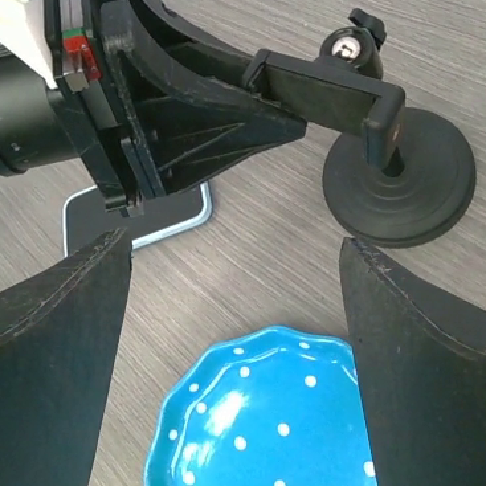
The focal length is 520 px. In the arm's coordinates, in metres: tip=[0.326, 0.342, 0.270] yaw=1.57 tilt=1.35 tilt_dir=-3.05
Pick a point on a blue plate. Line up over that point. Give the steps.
Blue plate: pixel (262, 424)
Going straight down, the gripper lands at: (379, 359)
Gap right in the picture ~ -0.084 m
Gap up in the picture ~ -0.041 m
Picture right, in the arm's axes = (cos(yaw), sin(yaw)) = (cos(1.57), sin(1.57)) = (0.001, 1.000)
Picture up, in the arm's axes = (-sin(yaw), cos(yaw)) = (-1.000, 0.001)
Move = gap right * picture right + gap up * picture up = -0.084 * (0.001, 1.000) + (-0.041) * (-1.000, 0.001) = (0.041, -0.084) m
Goal = tip + move = (0.326, 0.342) + (0.041, -0.084) = (0.367, 0.258) m
Length of the move = sqrt(0.041**2 + (-0.084)**2) = 0.093 m
Lined up before moving (within 0.02 m)? 0.093 >= 0.02, so no
